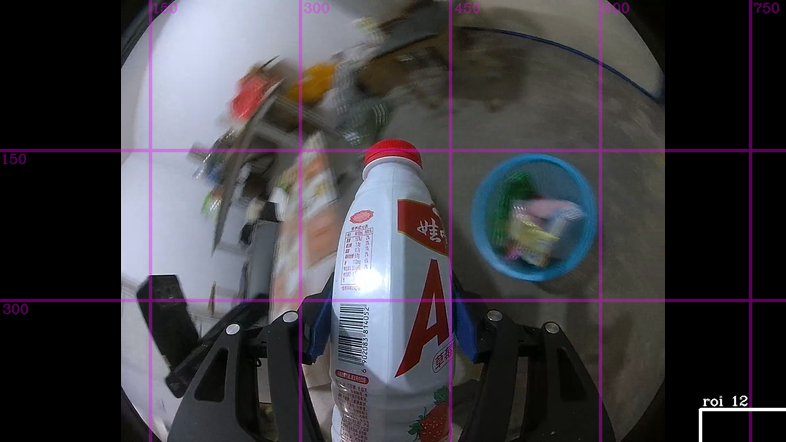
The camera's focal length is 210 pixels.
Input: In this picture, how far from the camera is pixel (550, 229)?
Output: 11.9 inches
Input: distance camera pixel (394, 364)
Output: 2.6 inches
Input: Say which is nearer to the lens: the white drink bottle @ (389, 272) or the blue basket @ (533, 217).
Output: the white drink bottle
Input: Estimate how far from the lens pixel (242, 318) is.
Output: 4.8 inches
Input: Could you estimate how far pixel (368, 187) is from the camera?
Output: 4.3 inches
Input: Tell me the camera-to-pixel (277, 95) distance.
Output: 43.8 inches
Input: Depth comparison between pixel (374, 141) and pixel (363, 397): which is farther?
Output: pixel (374, 141)
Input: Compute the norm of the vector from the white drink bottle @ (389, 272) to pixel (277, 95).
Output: 63.4 inches
